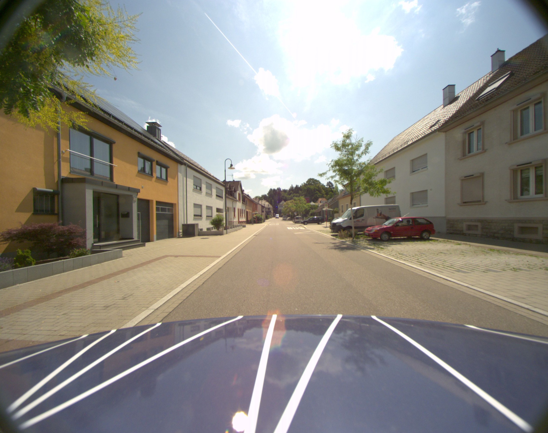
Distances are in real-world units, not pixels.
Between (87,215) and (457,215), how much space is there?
19985mm

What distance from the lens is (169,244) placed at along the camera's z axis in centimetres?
1294

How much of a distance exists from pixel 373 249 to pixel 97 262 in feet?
37.3

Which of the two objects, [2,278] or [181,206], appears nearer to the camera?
[2,278]

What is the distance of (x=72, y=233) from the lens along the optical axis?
6.89 meters

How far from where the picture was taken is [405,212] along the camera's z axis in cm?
1749

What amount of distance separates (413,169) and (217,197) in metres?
22.2

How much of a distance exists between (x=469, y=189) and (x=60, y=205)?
68.0ft

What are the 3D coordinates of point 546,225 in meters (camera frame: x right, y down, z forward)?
(11.73, 0.28, 8.32)

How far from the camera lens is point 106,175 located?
33.3 feet

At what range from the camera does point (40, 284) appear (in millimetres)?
4824

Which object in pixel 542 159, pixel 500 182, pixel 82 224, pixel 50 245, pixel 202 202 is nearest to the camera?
pixel 50 245

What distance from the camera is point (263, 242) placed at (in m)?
12.7

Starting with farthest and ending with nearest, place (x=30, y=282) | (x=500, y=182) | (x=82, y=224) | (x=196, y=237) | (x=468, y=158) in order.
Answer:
(x=196, y=237) > (x=468, y=158) > (x=500, y=182) > (x=82, y=224) > (x=30, y=282)

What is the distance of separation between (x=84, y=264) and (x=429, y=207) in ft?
65.2

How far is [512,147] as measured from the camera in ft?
31.2

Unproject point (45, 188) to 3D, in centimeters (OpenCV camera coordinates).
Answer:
(-866, -112, 727)

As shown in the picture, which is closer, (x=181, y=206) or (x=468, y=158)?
(x=468, y=158)

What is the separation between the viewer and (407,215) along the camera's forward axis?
56.7ft

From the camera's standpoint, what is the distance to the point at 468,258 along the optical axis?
728cm

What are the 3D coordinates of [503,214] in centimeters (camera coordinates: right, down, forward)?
(1176, -21, 990)

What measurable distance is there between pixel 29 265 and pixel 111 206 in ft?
18.7
